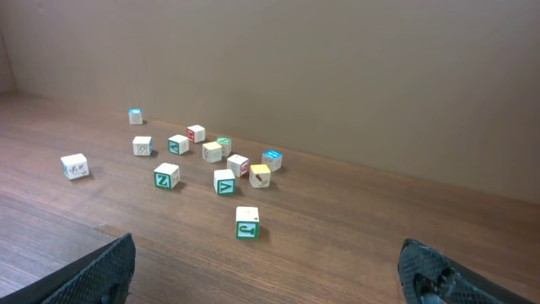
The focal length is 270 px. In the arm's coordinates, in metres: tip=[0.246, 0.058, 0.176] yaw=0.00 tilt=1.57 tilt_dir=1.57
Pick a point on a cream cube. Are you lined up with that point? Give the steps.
Cream cube: at (237, 161)
Where the gripper would land if lowered straight down: below the picture
Error right in the picture ≈ -0.038 m
Error up in the picture ≈ 0.376 m
Picture right, in the arm's axes = (cos(yaw), sin(yaw)) = (cos(0.00), sin(0.00)) = (1.000, 0.000)
Picture up, in the arm's axes = (-sin(yaw), cos(yaw)) = (0.000, 1.000)
Move = error right · picture right + error up · picture up = -0.038 · (1.000, 0.000) + 0.376 · (0.000, 1.000) = (-0.038, 0.376) m
Goal = tip + move = (0.246, 0.058) + (-0.038, 0.376) = (0.208, 0.434) m
Length of the move = √((-0.038)² + 0.376²) = 0.378 m
Lined up (within 0.02 m)? 0.378 ≥ 0.02, so no
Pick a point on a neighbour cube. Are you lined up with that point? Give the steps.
Neighbour cube: at (167, 171)
Where the gripper would land if lowered straight down: below the picture
Error right in the picture ≈ -0.146 m
Error up in the picture ≈ 0.317 m
Picture right, in the arm's axes = (cos(yaw), sin(yaw)) = (cos(0.00), sin(0.00)) = (1.000, 0.000)
Picture up, in the arm's axes = (-sin(yaw), cos(yaw)) = (0.000, 1.000)
Move = error right · picture right + error up · picture up = -0.146 · (1.000, 0.000) + 0.317 · (0.000, 1.000) = (-0.146, 0.317) m
Goal = tip + move = (0.246, 0.058) + (-0.146, 0.317) = (0.100, 0.375) m
Length of the move = √((-0.146)² + 0.317²) = 0.349 m
Lined up (within 0.02 m)? 0.349 ≥ 0.02, so no
